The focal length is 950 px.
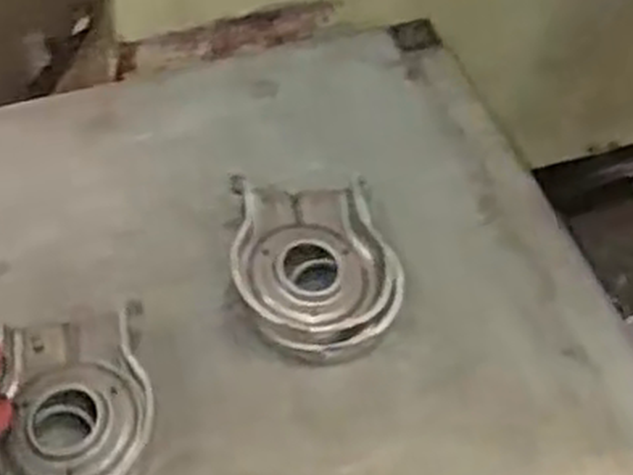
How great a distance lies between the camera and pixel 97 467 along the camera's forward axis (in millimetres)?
533

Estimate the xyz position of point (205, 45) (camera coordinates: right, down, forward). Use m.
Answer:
(-0.099, -0.170, 0.848)

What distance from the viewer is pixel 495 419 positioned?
1.881 ft

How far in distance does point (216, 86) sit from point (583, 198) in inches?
28.34

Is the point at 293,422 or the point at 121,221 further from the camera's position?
the point at 121,221

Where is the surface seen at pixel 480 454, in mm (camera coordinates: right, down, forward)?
(97, 129, 561)

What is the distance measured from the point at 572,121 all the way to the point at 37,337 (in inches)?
29.12

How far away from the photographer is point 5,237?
0.669 metres

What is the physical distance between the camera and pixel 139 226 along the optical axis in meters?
0.678

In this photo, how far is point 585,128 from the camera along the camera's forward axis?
1137 millimetres

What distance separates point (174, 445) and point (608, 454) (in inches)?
10.30

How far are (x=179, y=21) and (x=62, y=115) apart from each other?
0.147 metres

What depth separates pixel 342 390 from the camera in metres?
0.597

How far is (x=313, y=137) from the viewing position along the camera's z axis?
743mm

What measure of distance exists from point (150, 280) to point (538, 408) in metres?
0.265

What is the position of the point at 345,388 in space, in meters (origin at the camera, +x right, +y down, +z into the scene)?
(0.018, 0.096, 0.597)

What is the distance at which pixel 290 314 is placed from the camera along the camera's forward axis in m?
0.607

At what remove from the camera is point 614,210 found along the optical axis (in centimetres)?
129.7

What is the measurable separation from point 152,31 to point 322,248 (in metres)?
0.308
